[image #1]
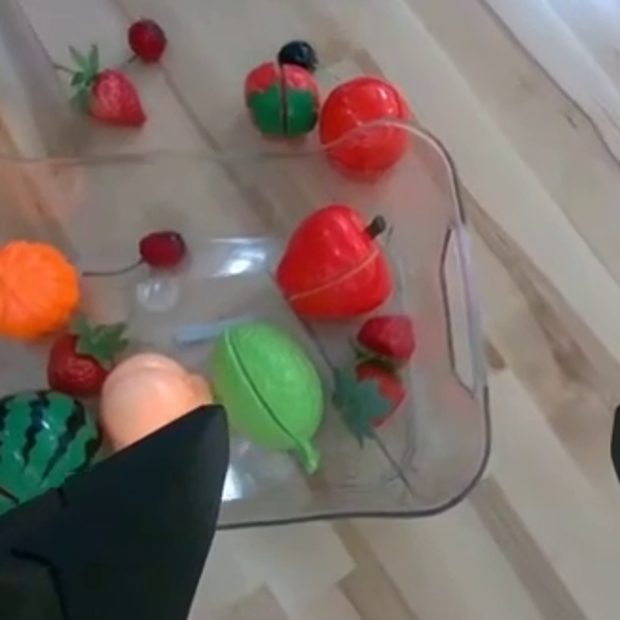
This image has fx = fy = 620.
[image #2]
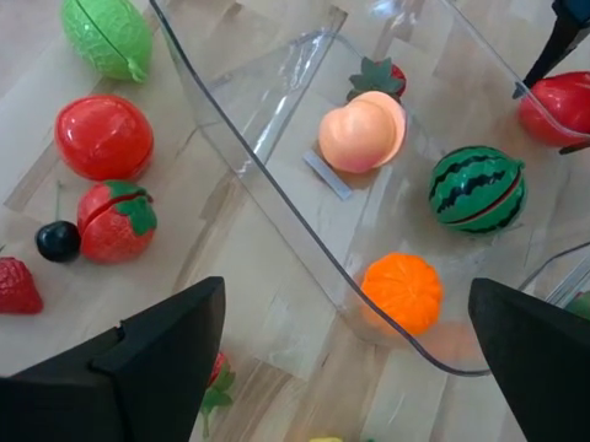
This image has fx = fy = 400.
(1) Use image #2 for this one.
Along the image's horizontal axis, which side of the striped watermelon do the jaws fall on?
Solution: left
